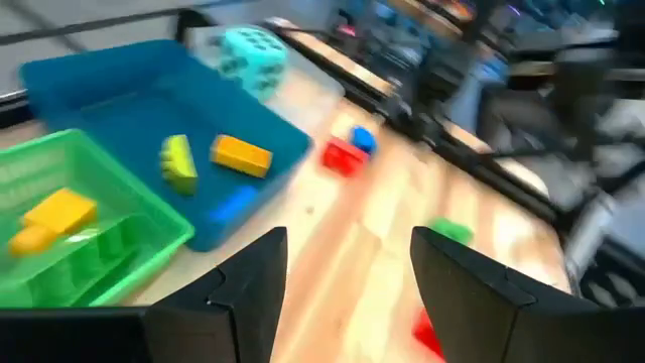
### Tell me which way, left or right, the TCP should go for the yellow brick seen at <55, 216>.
Relative to the end effector, the yellow brick seen at <55, 216> falls on the left.

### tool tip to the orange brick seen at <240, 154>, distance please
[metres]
The gap between the jaw tips and the orange brick seen at <240, 154> is about 0.318m.

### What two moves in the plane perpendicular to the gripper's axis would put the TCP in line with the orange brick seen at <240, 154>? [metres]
To center the orange brick seen at <240, 154> on the tool axis, the gripper moves 0.115m left and 0.047m down.

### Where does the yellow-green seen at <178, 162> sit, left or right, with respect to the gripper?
Compared with the jaws, the yellow-green seen at <178, 162> is off to the left.

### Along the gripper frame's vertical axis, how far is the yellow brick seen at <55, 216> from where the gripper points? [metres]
The up/down offset of the yellow brick seen at <55, 216> from the tool axis, in the gripper's frame, is 0.057m down.

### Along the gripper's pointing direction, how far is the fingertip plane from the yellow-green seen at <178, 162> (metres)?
Along the tool axis, the yellow-green seen at <178, 162> sits beyond the tool tip by 0.234m.

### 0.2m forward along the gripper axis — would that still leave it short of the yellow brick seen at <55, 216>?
No.

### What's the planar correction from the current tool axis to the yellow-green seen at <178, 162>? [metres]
The in-plane displacement from the gripper axis to the yellow-green seen at <178, 162> amounts to 0.165m left and 0.040m down.

